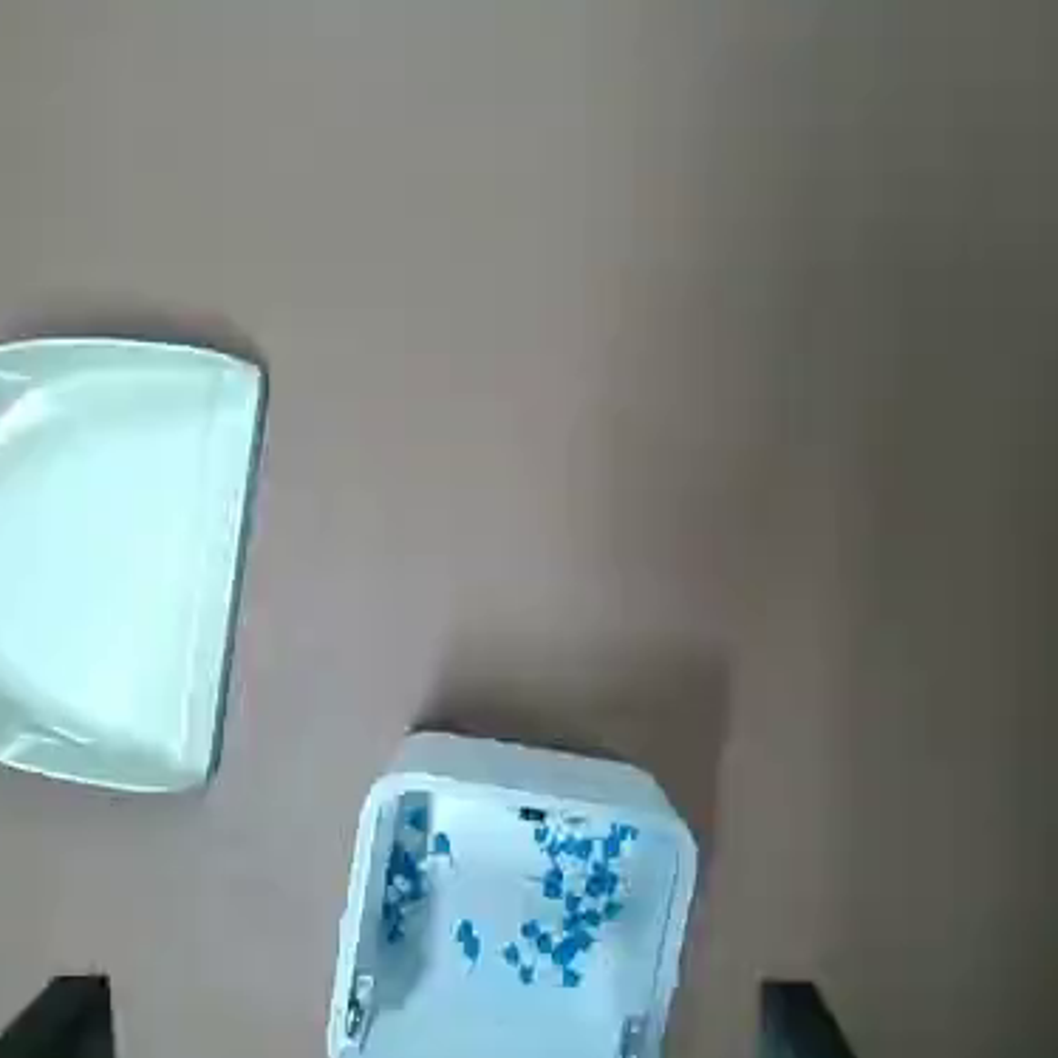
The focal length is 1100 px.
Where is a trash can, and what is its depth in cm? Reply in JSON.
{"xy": [513, 983], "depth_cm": 60.6}
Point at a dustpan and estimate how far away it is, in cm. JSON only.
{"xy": [83, 570], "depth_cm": 58.6}
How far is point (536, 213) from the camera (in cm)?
56.1
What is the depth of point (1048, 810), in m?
0.595
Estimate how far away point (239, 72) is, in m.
0.555
